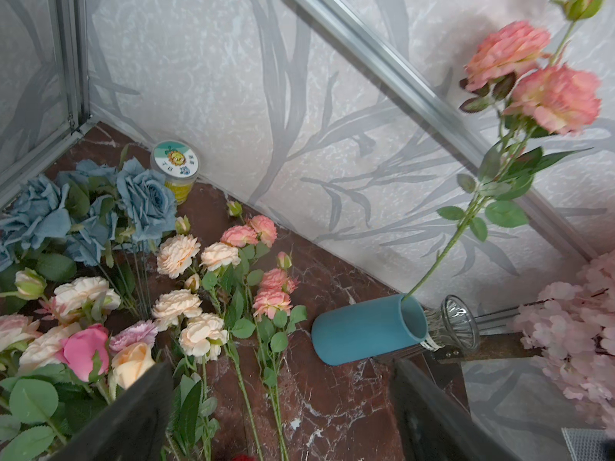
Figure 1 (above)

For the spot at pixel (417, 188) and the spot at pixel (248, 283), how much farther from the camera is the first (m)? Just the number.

0.078

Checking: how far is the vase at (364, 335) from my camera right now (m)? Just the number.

0.454

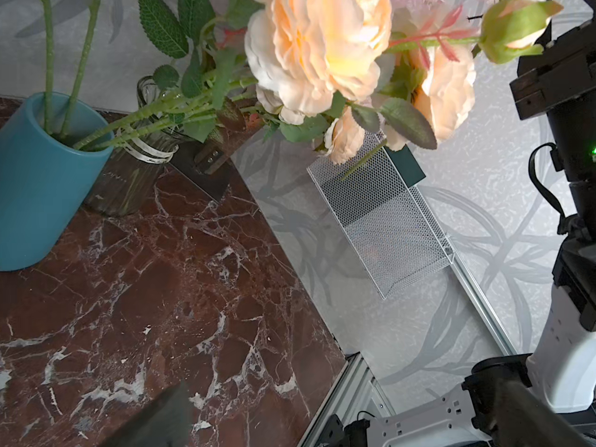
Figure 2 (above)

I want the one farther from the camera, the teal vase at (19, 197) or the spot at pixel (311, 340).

spot at pixel (311, 340)

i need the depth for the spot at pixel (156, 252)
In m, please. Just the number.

0.593

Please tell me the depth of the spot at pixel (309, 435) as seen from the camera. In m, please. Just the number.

0.625

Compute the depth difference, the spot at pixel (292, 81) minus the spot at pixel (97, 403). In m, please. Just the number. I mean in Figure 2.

-0.288

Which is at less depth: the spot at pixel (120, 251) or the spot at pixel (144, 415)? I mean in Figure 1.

spot at pixel (144, 415)

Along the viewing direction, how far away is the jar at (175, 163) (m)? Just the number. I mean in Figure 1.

0.437

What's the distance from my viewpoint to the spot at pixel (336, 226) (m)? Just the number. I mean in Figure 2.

0.866

